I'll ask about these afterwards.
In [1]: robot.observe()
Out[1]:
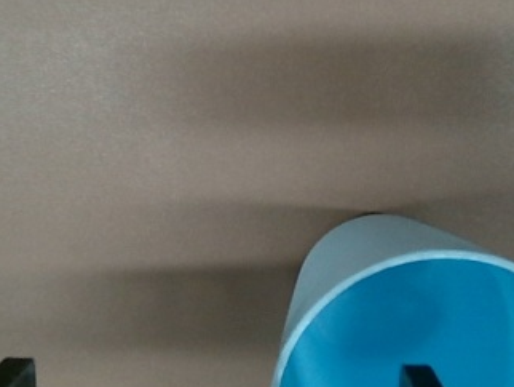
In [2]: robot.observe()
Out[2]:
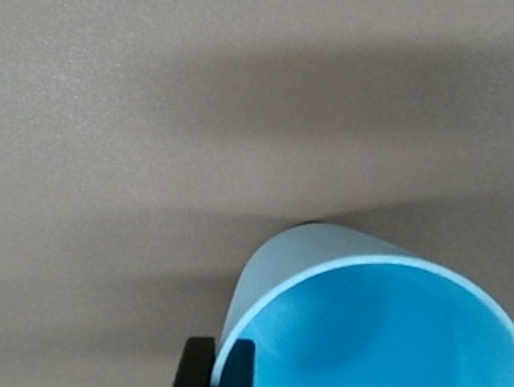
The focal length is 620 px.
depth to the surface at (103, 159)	21.6 centimetres
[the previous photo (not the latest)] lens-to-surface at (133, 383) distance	23.0 centimetres
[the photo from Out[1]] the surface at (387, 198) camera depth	21.6 centimetres
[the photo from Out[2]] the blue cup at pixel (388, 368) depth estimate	21.7 centimetres
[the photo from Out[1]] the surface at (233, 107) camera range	21.1 centimetres
